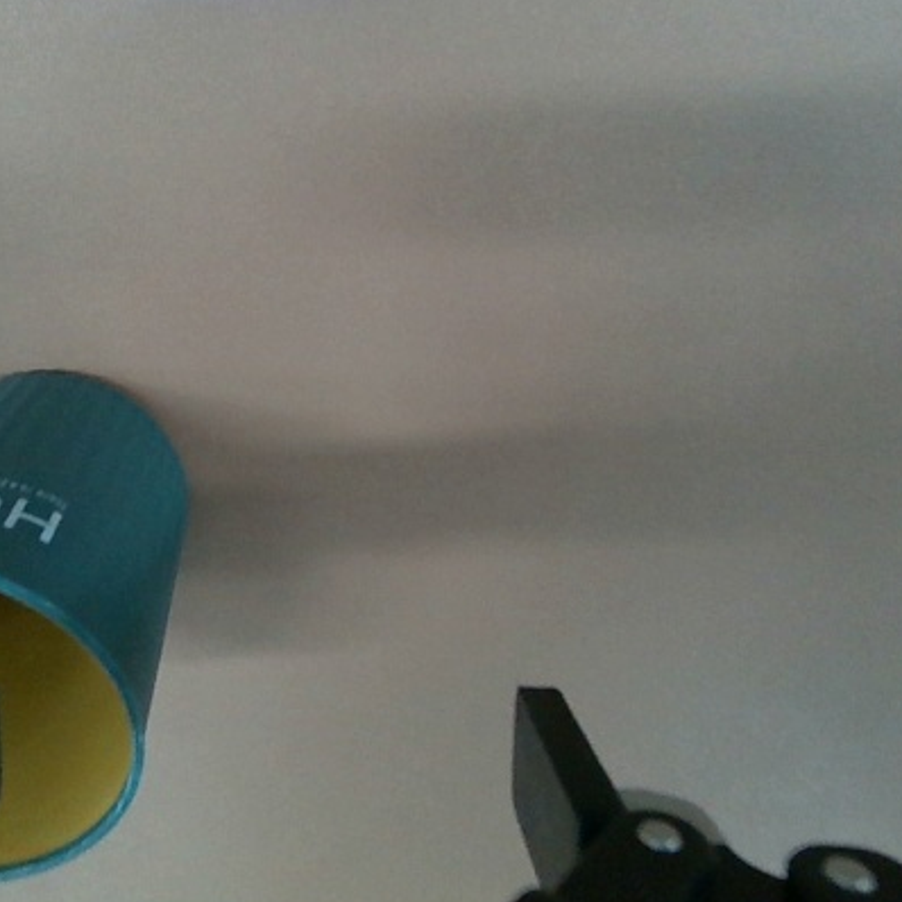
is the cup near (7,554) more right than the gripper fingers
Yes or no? no
